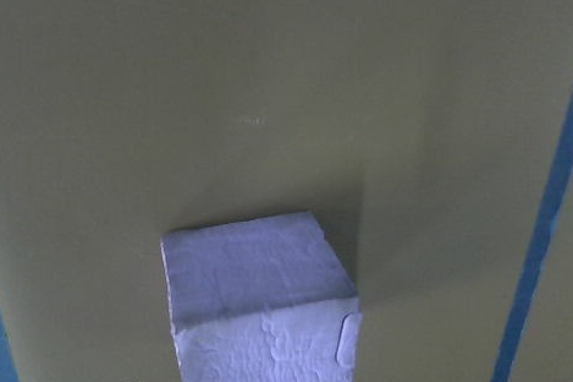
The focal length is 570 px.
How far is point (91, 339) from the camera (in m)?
0.245
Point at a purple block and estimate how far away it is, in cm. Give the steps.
Location: (264, 343)
Endpoints: (174, 343), (361, 314)
Apparent span = √((361 − 174)² + (343 − 314)²) = 189 px
Actual span ≈ 5.9 cm
Depth = focal length × actual span / apparent span = 570 × 5.9 / 189 = 17.8 cm
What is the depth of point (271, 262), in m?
0.195
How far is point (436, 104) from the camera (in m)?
0.209
